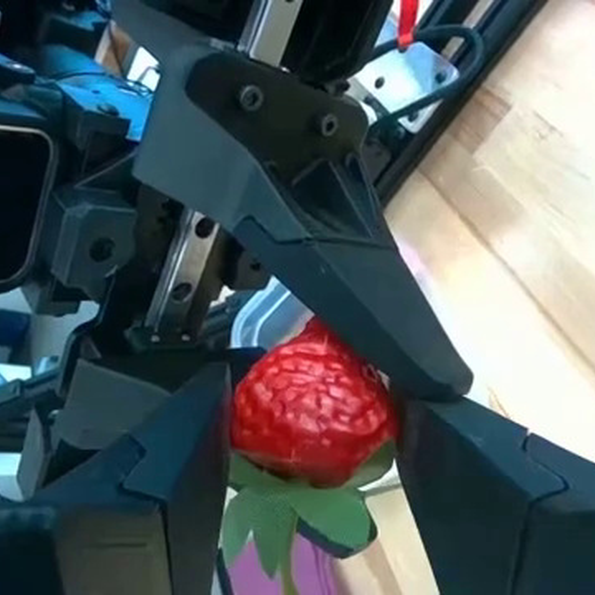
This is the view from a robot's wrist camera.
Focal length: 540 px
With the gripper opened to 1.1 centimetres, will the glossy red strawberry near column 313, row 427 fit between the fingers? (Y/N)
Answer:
N
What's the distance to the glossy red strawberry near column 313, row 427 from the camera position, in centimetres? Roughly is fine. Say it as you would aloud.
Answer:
Nine centimetres
